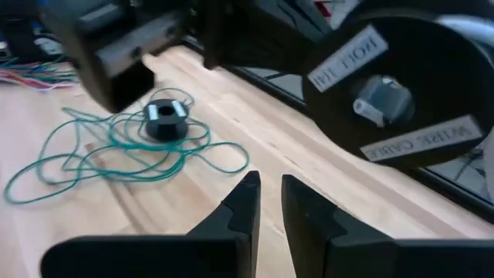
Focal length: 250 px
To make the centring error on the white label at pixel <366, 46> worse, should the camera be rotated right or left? left
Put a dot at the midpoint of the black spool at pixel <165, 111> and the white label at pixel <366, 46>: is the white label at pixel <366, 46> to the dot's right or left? right
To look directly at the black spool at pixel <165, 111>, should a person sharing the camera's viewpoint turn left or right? left
